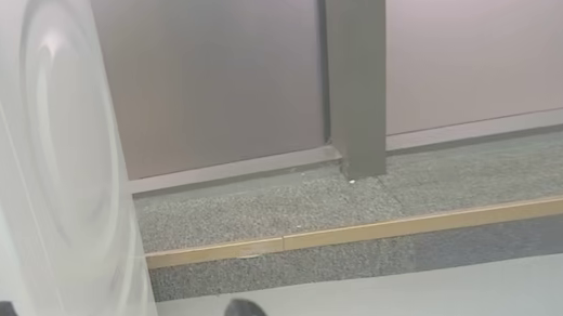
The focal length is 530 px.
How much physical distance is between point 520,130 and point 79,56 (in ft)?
3.459

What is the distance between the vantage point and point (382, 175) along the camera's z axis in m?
1.255

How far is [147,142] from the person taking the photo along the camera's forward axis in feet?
4.132

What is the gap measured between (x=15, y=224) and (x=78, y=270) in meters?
0.133

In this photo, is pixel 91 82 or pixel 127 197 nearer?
pixel 91 82

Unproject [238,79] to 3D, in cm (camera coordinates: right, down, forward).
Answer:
(-10.1, -17.6, 126.3)

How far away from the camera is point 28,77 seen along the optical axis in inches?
16.25

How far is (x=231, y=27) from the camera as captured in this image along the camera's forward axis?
1.229 meters

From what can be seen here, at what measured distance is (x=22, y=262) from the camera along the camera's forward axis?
1.118ft

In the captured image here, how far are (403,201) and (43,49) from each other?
83.4 cm

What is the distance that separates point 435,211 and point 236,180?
1.362 feet

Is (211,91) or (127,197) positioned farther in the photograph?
(211,91)

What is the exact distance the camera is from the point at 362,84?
1.217 meters

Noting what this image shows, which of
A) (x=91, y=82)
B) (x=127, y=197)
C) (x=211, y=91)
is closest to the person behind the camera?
(x=91, y=82)

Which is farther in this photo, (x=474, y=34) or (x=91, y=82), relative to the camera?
(x=474, y=34)

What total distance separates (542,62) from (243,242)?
30.31 inches

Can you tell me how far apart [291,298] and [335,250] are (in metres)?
0.123

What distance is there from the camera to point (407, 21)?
128.2 cm

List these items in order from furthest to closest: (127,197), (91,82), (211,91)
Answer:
(211,91), (127,197), (91,82)

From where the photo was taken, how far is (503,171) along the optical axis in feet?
4.049

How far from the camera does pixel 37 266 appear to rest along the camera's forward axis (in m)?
0.366

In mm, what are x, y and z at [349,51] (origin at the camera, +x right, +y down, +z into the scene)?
(123, -209, 1193)

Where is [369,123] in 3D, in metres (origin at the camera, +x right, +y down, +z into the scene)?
(0.173, -0.067, 1.243)
